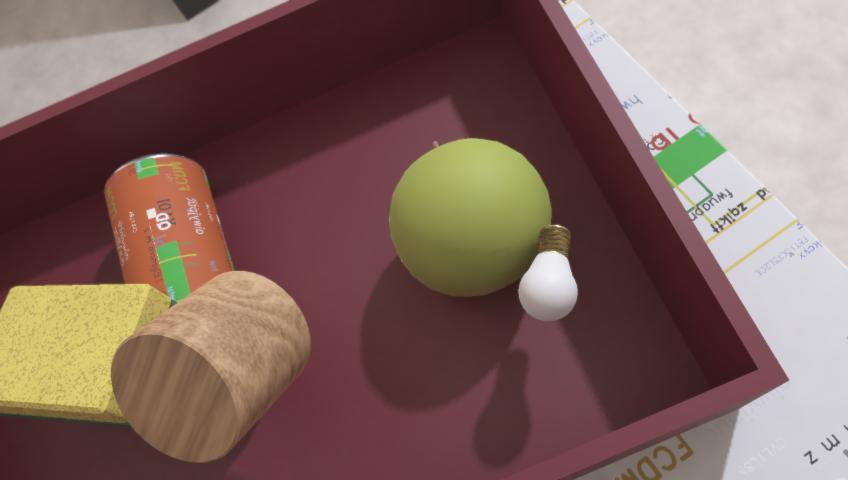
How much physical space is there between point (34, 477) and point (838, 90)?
142.2 centimetres

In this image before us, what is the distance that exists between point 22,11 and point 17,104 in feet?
0.897

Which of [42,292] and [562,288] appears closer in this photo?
[562,288]

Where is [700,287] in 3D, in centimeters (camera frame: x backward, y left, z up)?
(-28.7, -11.1, -1.9)

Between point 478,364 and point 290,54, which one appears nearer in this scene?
point 478,364

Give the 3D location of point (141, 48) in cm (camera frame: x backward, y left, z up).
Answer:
(-164.5, 65.2, 44.2)

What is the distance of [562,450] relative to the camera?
1.090 ft

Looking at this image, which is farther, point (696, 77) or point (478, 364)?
point (696, 77)

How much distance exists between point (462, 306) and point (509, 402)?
0.176ft

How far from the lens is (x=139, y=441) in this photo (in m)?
0.368

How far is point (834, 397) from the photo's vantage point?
324 millimetres

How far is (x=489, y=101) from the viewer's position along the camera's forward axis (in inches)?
15.96

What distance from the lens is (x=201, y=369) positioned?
25.2 centimetres

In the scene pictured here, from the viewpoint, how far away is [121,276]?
15.93 inches

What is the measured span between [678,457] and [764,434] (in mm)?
40

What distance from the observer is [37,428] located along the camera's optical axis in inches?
14.97

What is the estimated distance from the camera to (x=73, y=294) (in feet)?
1.077
